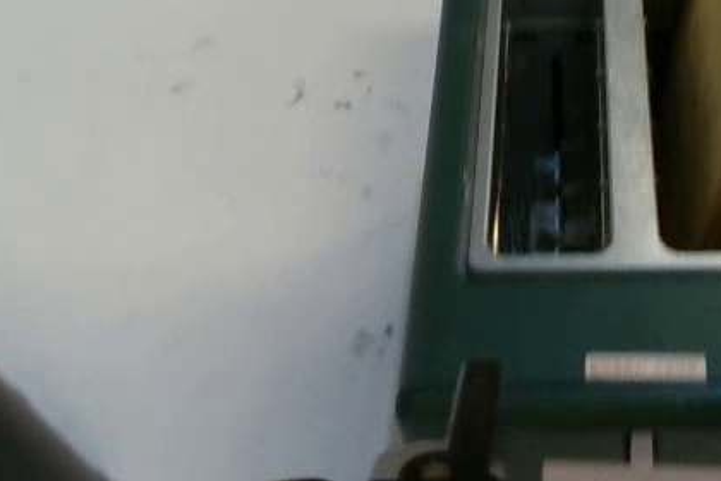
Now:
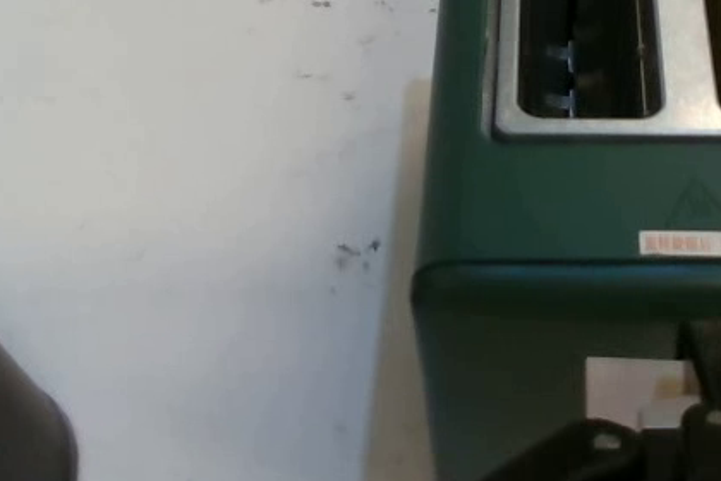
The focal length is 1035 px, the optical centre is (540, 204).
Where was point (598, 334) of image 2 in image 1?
[554, 437]
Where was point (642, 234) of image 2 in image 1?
[588, 356]
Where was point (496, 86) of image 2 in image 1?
[471, 224]
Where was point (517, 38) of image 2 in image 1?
[491, 181]
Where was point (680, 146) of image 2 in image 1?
[623, 283]
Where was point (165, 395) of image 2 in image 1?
[201, 475]
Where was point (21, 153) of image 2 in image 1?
[75, 251]
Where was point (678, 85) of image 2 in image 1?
[627, 221]
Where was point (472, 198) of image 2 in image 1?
[447, 328]
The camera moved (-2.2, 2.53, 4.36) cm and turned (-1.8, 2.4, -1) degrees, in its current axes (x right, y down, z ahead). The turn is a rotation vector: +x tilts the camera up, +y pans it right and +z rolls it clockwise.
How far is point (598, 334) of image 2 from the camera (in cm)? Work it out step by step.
Match in image 1: (554, 437)
Lens distortion: small
With the camera's turn undone = (554, 437) rotated by (1.8, -2.4, 1) degrees = (507, 403)
Parallax in x = 507 - 598 = -91 px
Pixels from centre = 507 - 540 = -33 px
Depth = (focal length * move right - pixels from centre * move ahead) / parallax = (1035 * (-2.2) - (-33) * 4.36) / (-91) = (-2277 - (-143.88)) / (-91) = -2133.12 / (-91) = 23.4 cm
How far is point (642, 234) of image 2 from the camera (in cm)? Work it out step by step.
Match in image 1: (588, 356)
Lens distortion: small
With the camera's turn undone = (588, 356) rotated by (1.8, -2.4, 1) degrees = (542, 323)
Parallax in x = 542 - 642 = -100 px
Pixels from centre = 542 - 540 = 2 px
Depth = (focal length * move right - pixels from centre * move ahead) / parallax = (1035 * (-2.2) - 2 * 4.36) / (-100) = (-2277 - 8.72) / (-100) = -2285.72 / (-100) = 22.9 cm
